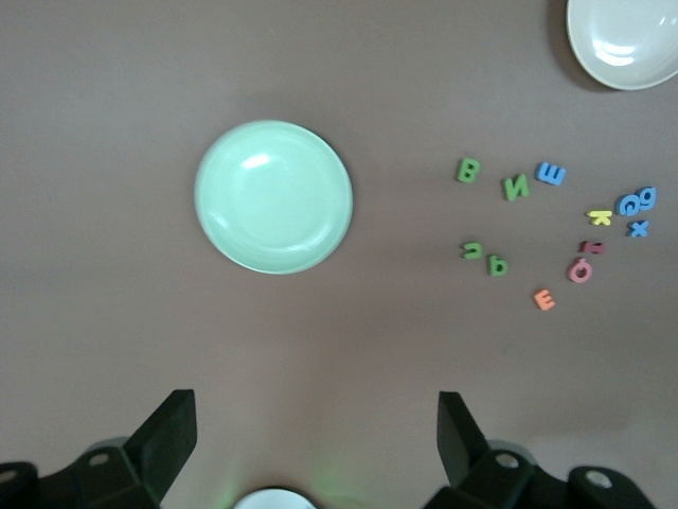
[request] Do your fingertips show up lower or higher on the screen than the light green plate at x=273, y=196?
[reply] The fingertips are lower in the frame.
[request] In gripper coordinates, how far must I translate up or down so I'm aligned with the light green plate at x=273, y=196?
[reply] The TCP, moving up or down in the gripper frame to center on the light green plate at x=273, y=196, needs to go 11.2 centimeters up.
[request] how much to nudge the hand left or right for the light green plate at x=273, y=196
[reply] For the light green plate at x=273, y=196: 8.4 centimeters left.
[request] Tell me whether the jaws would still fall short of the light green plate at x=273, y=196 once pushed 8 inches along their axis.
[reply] Yes.
